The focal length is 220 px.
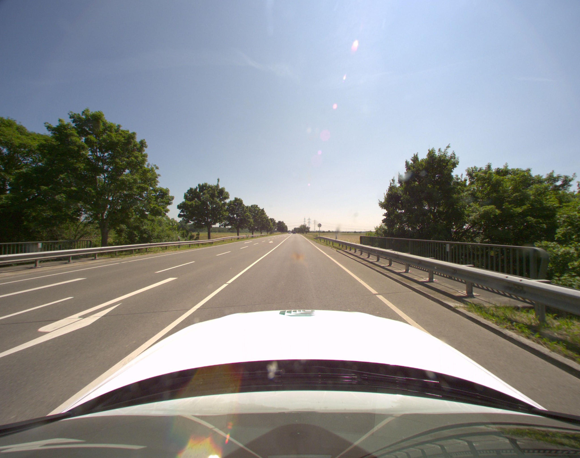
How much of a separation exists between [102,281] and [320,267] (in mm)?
7358

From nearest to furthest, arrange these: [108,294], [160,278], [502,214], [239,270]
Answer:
[108,294]
[160,278]
[239,270]
[502,214]

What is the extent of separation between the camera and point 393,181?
19.9 metres

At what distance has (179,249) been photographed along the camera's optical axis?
19.3 m

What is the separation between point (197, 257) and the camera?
44.0ft

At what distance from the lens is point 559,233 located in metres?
9.66

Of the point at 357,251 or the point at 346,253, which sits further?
the point at 357,251

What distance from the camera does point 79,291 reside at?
5.65 metres

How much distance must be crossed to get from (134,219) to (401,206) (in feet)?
75.6

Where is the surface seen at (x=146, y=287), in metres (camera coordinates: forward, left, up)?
(5.90, 4.03, -1.60)

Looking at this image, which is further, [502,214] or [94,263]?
[502,214]

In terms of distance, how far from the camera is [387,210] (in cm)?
2013

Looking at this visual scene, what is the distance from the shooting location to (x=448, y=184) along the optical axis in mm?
17434

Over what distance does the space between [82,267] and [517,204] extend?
24601 millimetres

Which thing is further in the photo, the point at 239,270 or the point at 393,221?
the point at 393,221

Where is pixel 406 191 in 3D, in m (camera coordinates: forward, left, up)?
(17.95, -9.34, 2.95)

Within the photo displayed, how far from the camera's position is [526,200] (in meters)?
13.1

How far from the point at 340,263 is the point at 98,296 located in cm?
798

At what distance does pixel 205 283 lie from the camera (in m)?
6.41

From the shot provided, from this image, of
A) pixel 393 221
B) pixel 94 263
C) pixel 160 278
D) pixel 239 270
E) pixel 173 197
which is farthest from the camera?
pixel 393 221

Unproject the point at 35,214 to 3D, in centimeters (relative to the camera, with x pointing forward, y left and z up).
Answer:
(2082, 2483, 123)

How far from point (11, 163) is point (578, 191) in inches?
1203

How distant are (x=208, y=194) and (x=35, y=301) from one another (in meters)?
27.5
